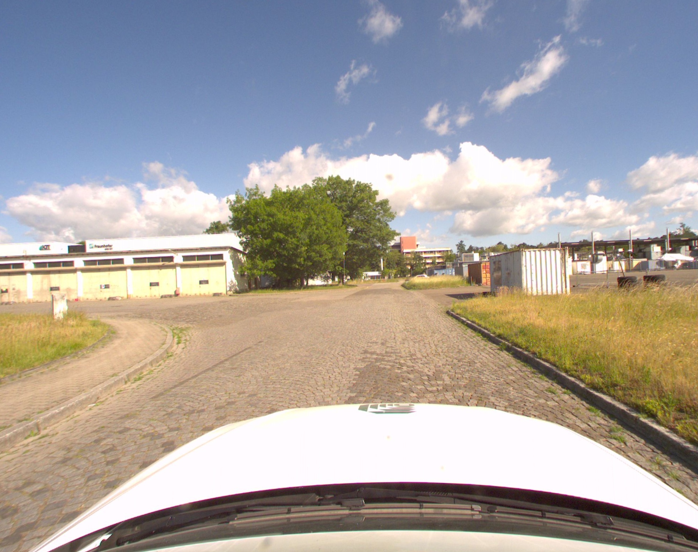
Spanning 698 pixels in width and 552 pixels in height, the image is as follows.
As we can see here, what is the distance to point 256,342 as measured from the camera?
9.18 m

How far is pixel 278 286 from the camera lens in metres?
50.3

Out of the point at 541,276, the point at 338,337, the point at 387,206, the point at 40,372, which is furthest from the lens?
the point at 387,206

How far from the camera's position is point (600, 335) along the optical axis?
17.4 ft

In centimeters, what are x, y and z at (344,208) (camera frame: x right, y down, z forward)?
(-55, -1027, 5349)

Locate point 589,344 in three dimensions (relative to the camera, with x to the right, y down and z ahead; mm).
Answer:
(3908, 1095, 5222)

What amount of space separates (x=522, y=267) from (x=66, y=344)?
1762cm

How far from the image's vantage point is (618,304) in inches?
300

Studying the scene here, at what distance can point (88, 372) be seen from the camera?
651 cm

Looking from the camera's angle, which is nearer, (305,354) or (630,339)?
(630,339)

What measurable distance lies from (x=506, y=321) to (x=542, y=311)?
104 centimetres

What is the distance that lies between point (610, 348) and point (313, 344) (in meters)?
5.81

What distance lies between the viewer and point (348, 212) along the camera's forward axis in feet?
168

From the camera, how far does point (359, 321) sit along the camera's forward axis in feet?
39.0

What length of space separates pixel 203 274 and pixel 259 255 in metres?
6.79

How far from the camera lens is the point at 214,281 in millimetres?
42230

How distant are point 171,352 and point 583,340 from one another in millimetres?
9110

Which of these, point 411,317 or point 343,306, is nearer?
point 411,317

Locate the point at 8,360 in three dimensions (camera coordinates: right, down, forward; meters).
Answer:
(-5.93, 1.47, 6.67)

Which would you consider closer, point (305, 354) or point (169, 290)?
point (305, 354)

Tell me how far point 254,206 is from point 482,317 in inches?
1343

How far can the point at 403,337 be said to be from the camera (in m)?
8.50

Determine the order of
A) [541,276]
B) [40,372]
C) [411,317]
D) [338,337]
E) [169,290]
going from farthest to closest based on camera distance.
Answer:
[169,290] → [541,276] → [411,317] → [338,337] → [40,372]
